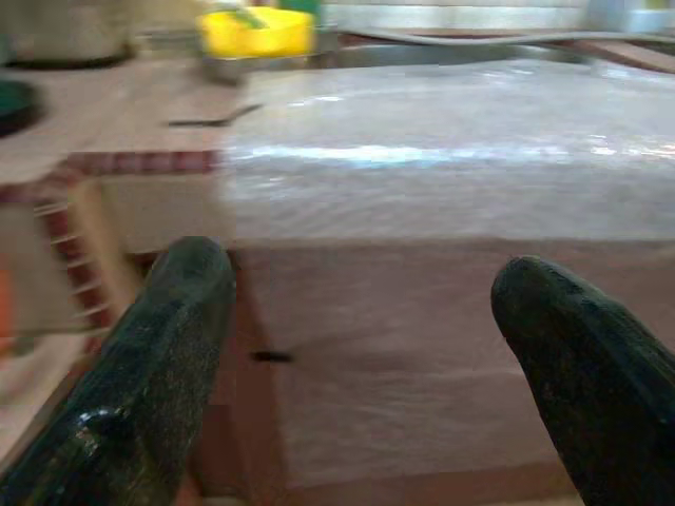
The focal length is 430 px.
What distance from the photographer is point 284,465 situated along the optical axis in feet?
2.066

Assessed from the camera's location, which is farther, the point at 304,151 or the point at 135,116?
the point at 135,116

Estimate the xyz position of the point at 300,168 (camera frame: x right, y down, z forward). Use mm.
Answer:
(-27, -54, 274)

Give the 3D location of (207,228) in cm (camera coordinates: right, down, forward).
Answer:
(-9.8, -1.8, 31.1)

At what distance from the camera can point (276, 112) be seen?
32.4 centimetres

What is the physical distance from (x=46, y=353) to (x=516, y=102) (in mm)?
397

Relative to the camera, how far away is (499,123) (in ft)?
1.033

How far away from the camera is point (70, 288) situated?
28.4cm

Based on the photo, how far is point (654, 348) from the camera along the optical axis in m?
0.065

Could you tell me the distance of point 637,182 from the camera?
0.296 meters

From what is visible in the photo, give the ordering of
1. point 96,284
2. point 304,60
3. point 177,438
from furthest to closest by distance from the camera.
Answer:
point 304,60 > point 96,284 > point 177,438

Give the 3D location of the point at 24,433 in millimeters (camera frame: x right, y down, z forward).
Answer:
(-183, 105, 244)

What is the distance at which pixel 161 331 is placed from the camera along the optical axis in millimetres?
65

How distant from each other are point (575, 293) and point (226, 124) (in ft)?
1.004

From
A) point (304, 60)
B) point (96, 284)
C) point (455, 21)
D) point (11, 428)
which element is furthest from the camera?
point (455, 21)

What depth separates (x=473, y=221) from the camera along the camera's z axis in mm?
294

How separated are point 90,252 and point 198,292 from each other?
25.5cm

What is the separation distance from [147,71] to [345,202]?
1.073 ft

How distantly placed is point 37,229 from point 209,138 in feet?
0.408

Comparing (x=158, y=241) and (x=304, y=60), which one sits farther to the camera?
(x=304, y=60)

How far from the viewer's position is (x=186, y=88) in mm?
414

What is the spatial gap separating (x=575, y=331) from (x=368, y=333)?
358 mm

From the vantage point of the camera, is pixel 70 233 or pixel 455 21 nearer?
pixel 70 233
